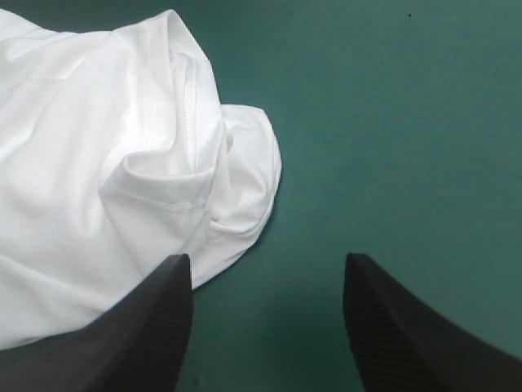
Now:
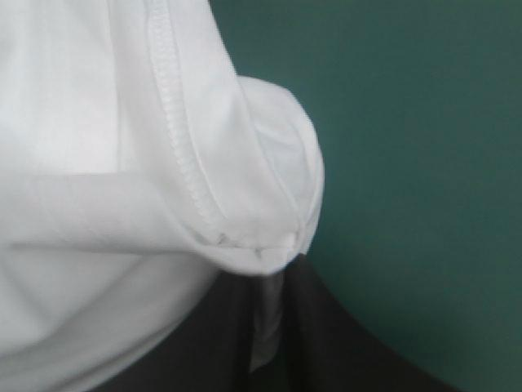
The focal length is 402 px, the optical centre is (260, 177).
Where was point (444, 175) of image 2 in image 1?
[343, 134]
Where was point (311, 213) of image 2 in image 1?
[278, 158]
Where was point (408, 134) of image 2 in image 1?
[323, 118]
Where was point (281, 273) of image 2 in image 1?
on the gripper
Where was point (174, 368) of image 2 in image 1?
on the gripper
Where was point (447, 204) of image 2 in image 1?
[346, 147]
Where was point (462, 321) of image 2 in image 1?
[360, 199]
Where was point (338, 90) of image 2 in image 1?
[286, 103]
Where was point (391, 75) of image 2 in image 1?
[311, 92]
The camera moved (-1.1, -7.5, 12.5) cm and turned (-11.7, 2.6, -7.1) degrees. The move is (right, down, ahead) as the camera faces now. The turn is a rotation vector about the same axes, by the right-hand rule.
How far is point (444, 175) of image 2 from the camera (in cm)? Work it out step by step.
Match in image 1: (343, 134)
Lens distortion: small
Without the rotation = (343, 134) rotated by (11.7, -2.6, 7.1) degrees = (337, 59)
Disparity in y = 59 - 175 = -116 px
Pixels from centre = 59 - 177 = -118 px
Depth = (focal length × move down - pixels from centre × move ahead) / disparity = (402 × (-7.5) - (-118) × 12.5) / (-116) = (-3015 - (-1475)) / (-116) = -1540 / (-116) = 13.3 cm
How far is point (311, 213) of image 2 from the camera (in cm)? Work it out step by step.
Match in image 1: (278, 158)
Lens distortion: small
Without the rotation = (278, 158) rotated by (11.7, -2.6, 7.1) degrees = (267, 75)
Disparity in y = 75 - 213 = -138 px
Pixels from centre = 75 - 177 = -102 px
Depth = (focal length × move down - pixels from centre × move ahead) / disparity = (402 × (-7.5) - (-102) × 12.5) / (-138) = (-3015 - (-1275)) / (-138) = -1740 / (-138) = 12.6 cm
